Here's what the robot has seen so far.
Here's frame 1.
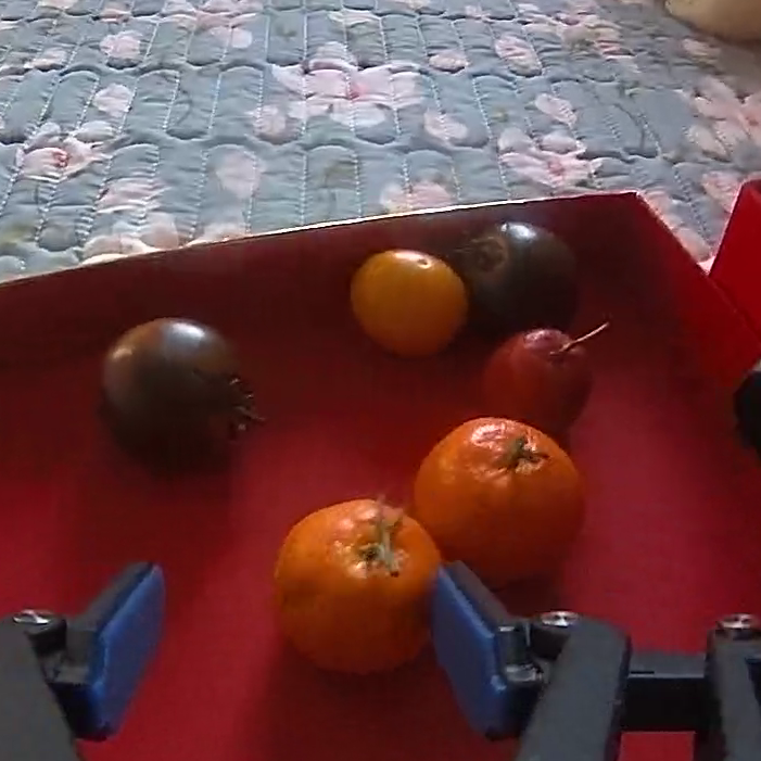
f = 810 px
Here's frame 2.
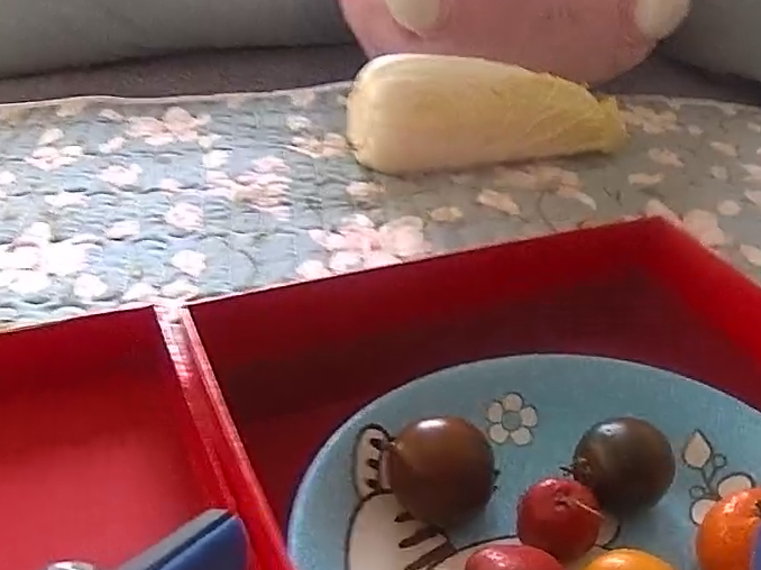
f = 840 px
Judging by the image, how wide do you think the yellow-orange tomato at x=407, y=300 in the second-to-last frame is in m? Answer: Around 0.034 m.
